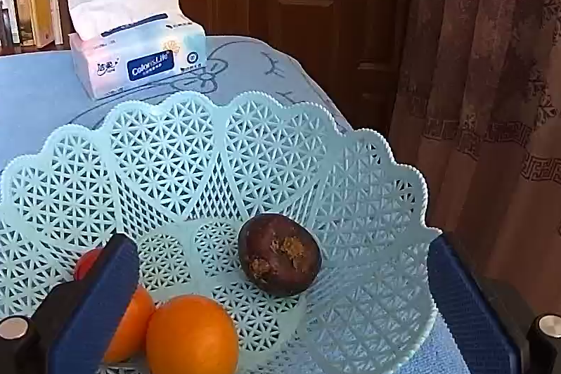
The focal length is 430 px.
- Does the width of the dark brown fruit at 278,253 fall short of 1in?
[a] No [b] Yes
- [a] No
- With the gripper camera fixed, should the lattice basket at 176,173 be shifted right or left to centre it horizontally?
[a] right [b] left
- [a] right
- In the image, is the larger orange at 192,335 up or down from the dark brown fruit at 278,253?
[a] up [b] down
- [b] down
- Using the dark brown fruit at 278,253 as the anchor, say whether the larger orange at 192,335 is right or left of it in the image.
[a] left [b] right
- [a] left
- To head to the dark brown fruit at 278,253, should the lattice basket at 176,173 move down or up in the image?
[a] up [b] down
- [b] down
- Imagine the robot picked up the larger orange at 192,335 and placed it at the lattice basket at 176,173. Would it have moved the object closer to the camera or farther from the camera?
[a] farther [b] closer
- [a] farther
